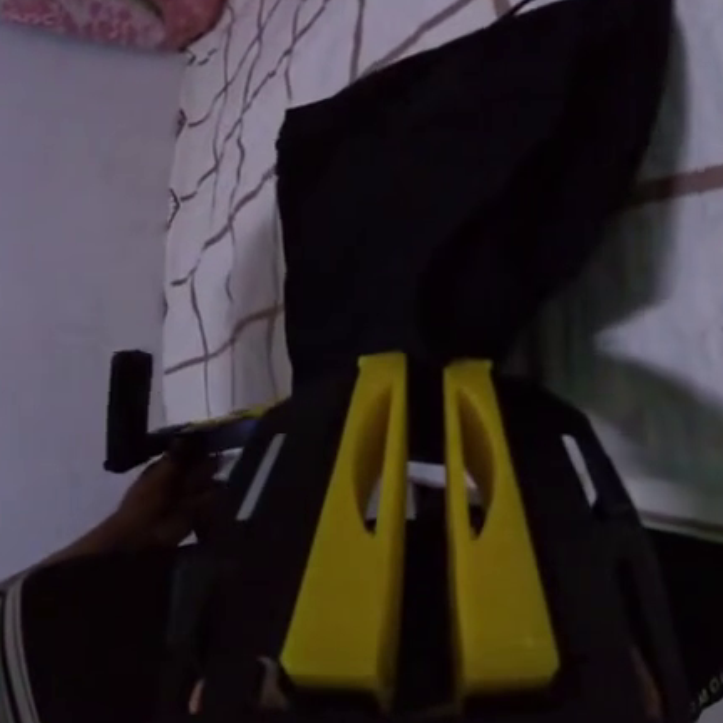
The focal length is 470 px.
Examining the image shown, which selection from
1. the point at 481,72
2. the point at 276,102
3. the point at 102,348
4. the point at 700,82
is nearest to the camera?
the point at 700,82

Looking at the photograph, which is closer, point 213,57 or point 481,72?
point 481,72

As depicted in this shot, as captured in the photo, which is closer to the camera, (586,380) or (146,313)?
(586,380)

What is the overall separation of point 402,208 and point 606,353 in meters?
0.210

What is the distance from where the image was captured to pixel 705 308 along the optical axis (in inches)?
8.89

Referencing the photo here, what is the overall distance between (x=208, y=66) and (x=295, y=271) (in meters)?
1.290

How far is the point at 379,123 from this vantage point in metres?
0.428

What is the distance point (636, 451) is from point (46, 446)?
4.665 feet

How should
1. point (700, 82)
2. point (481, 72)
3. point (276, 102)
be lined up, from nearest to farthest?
1. point (700, 82)
2. point (481, 72)
3. point (276, 102)

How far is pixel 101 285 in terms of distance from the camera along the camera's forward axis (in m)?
1.324

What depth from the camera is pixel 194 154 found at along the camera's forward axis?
1.346 meters

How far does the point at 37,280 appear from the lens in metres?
1.210

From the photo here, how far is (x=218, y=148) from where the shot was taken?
118.4cm

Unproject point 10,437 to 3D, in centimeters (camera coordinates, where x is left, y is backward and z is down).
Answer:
(99.3, -111.7, 17.9)

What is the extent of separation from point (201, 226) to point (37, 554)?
1018 millimetres

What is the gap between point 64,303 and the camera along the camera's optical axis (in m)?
1.253

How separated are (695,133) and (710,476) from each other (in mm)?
219

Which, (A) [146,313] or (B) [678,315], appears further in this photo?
(A) [146,313]

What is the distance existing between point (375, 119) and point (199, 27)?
56.05 inches

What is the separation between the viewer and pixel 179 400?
1.308m

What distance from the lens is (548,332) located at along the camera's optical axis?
332 millimetres

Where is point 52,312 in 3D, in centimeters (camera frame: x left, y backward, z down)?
(90.6, -123.0, -16.4)

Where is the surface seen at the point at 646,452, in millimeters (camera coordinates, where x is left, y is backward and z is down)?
(-189, -270, 57)
